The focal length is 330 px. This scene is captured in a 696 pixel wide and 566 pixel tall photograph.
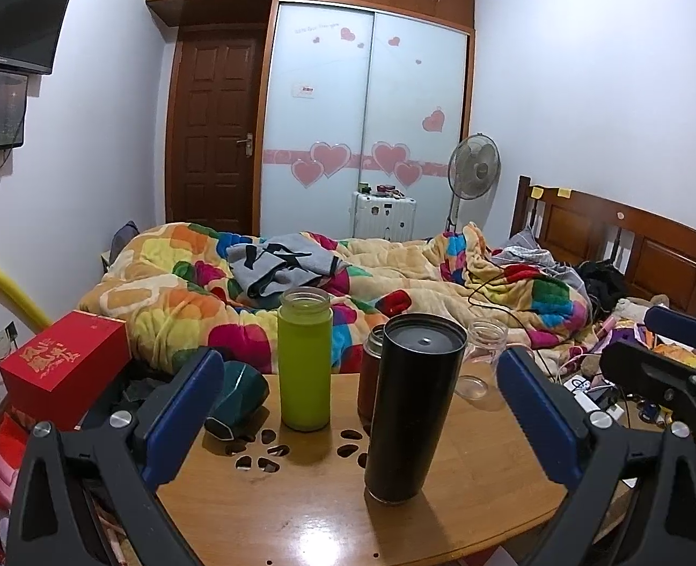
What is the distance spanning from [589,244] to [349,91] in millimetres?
1819

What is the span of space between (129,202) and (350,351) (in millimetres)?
2246

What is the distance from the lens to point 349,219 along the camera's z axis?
2.388 m

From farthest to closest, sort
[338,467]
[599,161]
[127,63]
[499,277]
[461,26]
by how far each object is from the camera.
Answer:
[461,26] → [127,63] → [599,161] → [499,277] → [338,467]

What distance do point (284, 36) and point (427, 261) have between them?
6.170 ft

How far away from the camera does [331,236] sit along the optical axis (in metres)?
2.417

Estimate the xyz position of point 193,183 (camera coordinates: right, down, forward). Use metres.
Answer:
(-1.400, -0.861, 2.639)

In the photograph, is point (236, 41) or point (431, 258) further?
point (236, 41)

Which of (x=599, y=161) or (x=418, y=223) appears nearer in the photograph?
(x=599, y=161)

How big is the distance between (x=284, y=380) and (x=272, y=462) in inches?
4.04

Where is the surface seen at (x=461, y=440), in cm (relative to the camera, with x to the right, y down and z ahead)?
(14.8, 21.3, 38.5)

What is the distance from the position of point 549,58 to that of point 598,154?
69.4 centimetres

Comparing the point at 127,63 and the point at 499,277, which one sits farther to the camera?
the point at 127,63

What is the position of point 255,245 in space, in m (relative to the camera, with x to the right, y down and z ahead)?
(-0.295, -0.116, 1.020)

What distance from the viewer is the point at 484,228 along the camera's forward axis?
2131 mm

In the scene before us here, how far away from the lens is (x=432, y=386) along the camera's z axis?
225 mm

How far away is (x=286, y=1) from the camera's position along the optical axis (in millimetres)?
1656

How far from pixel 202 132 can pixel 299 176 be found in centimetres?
112.4

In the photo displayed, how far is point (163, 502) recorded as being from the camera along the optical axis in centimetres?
25.1

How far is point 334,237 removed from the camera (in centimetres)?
242.4

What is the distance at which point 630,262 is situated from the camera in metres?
0.996

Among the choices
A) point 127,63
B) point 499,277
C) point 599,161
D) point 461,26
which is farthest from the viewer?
point 461,26

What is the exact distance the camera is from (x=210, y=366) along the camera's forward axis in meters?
0.105
